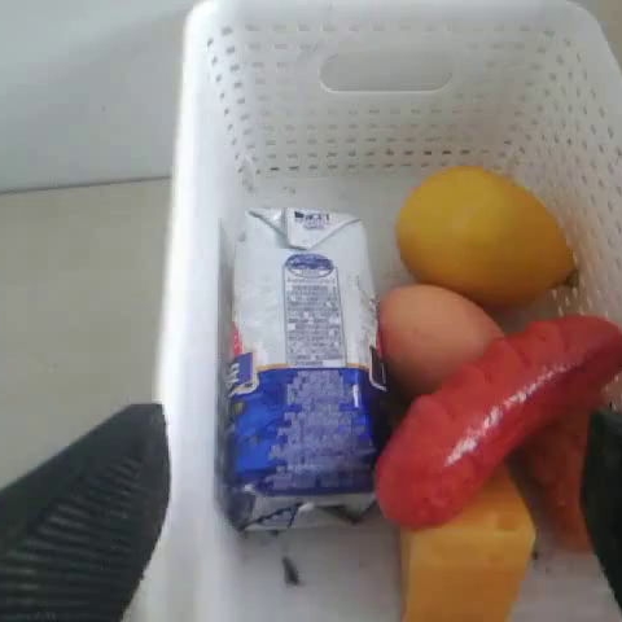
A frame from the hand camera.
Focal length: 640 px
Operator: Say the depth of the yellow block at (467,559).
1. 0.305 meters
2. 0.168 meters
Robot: 2
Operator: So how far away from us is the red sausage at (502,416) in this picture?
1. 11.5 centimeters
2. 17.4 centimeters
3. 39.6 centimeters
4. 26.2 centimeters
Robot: 2
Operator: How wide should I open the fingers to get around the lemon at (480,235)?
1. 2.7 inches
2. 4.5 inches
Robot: 1
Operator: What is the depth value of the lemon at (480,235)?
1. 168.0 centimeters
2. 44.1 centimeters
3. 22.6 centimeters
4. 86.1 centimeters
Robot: 3
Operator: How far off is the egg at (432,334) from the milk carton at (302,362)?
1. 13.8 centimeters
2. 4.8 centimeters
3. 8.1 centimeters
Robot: 2
